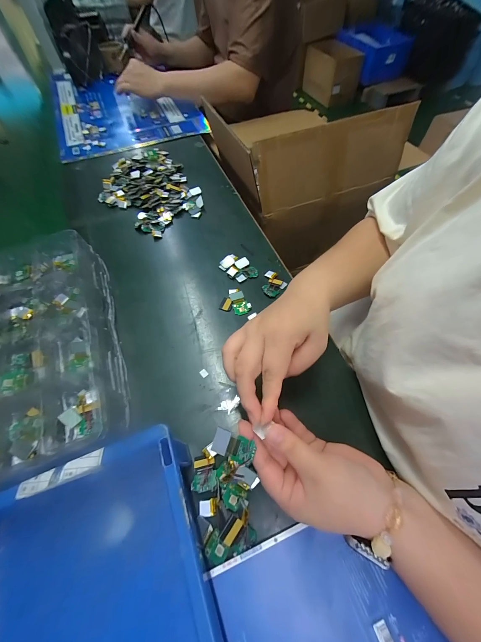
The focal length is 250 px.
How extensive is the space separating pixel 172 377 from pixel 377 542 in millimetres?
253

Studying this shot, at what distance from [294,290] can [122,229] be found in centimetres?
36.9

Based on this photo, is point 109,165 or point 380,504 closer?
point 380,504

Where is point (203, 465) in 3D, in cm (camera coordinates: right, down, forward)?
(-3.9, 15.3, 26.7)

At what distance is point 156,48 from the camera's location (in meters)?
0.85

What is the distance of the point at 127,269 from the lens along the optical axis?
1.400 feet

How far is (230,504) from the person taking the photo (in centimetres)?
24.5

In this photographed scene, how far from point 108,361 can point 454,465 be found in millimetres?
330

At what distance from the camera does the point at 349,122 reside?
52.6 cm

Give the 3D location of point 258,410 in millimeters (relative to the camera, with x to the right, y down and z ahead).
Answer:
(16, 78, 221)

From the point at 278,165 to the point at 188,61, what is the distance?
0.94m

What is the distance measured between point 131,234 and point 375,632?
58.5 centimetres

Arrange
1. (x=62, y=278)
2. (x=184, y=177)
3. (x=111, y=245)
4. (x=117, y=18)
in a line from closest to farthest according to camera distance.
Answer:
1. (x=62, y=278)
2. (x=111, y=245)
3. (x=184, y=177)
4. (x=117, y=18)

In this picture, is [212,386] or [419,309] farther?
[212,386]

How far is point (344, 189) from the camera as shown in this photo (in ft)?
1.92

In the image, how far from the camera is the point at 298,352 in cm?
23.1

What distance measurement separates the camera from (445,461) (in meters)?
0.18

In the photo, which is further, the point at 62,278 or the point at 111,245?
the point at 111,245

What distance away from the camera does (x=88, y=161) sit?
58.9cm

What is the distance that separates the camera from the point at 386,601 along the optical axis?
21.9 cm

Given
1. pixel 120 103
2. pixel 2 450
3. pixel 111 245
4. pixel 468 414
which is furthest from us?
pixel 120 103

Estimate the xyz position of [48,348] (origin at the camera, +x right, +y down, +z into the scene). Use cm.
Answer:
(-23.0, 3.2, 30.1)

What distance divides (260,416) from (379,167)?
646 millimetres
